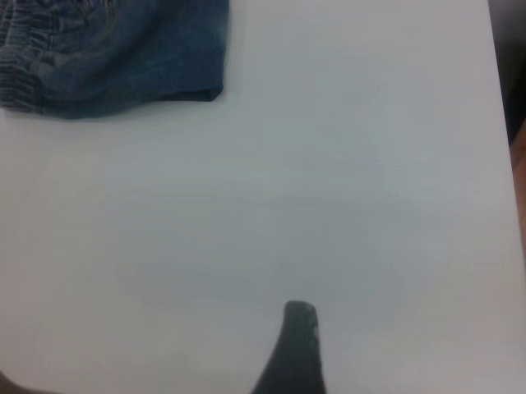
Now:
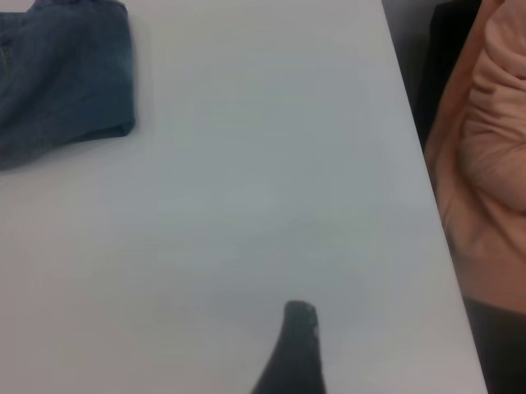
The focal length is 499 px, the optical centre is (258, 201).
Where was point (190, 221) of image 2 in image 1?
[263, 193]
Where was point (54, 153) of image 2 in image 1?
[142, 108]
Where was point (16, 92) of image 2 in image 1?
[116, 43]
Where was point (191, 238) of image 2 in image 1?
[263, 210]
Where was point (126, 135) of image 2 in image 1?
[212, 100]
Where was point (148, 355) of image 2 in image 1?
[208, 316]
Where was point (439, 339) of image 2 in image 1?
[501, 353]
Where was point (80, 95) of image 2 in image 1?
[174, 55]
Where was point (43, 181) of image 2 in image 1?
[129, 134]
